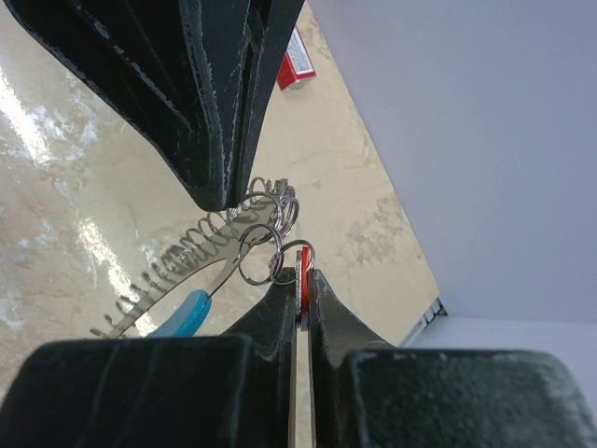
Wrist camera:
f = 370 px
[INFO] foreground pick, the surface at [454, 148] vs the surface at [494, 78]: The surface at [494, 78].
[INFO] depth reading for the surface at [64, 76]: 43 cm.
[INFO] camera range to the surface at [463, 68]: 56 cm.
